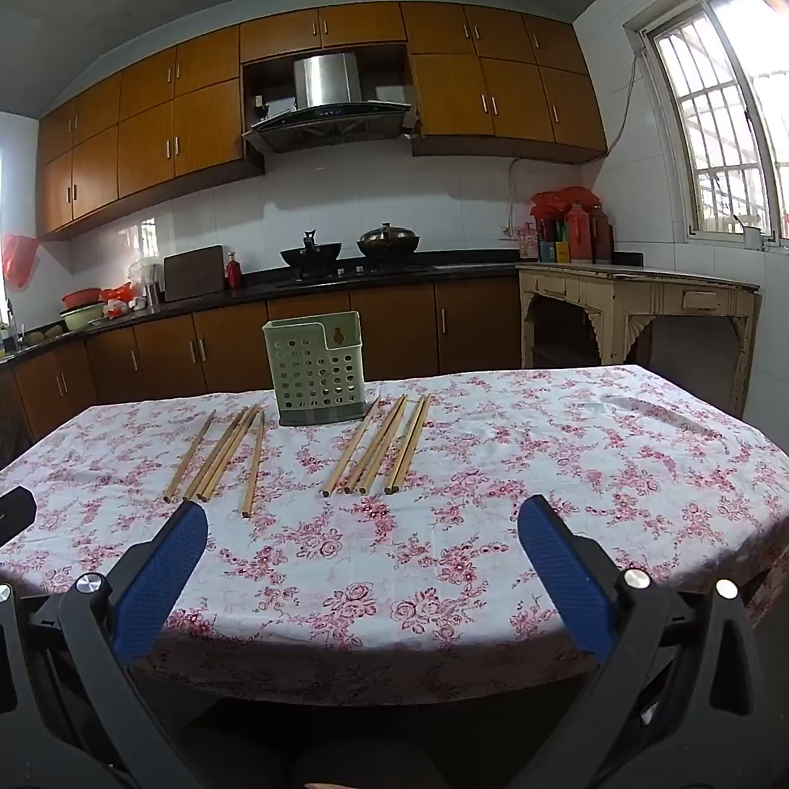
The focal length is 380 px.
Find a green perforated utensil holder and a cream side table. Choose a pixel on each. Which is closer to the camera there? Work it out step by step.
Green perforated utensil holder: at (317, 369), depth ≈ 50.3 cm
Cream side table: at (638, 298), depth ≈ 80.7 cm
Comparison: 50.3 < 80.7
Answer: green perforated utensil holder
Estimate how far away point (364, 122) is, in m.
1.565
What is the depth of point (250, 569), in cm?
26.8
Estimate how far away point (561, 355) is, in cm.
132.3
